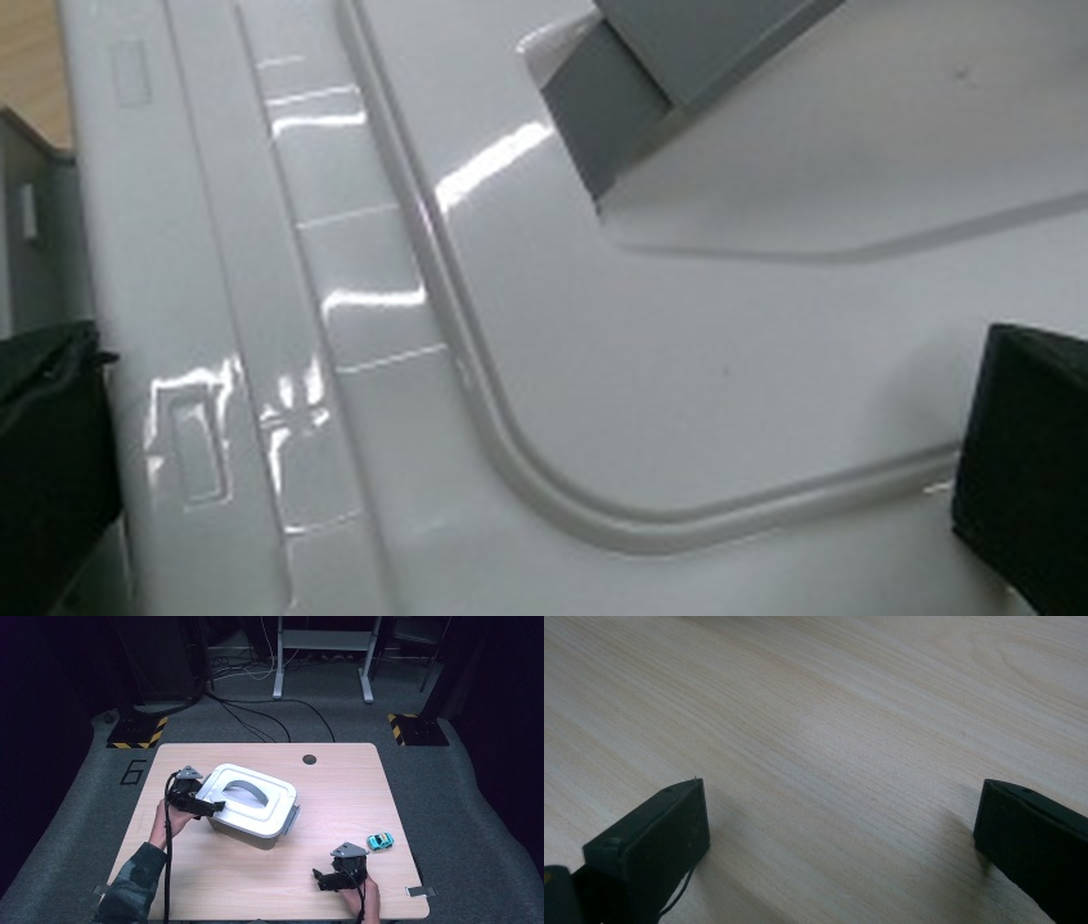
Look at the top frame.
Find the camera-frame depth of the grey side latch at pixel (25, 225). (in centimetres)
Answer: The camera is 10 centimetres from the grey side latch at pixel (25, 225).
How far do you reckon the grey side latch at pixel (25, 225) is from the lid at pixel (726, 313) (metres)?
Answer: They're about 0.09 metres apart.
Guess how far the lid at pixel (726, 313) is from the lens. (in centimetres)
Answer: The depth is 10 centimetres.
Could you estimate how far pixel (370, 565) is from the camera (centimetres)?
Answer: Approximately 9 centimetres.
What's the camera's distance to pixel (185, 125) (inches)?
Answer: 4 inches or so.
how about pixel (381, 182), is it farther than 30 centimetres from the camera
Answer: No.
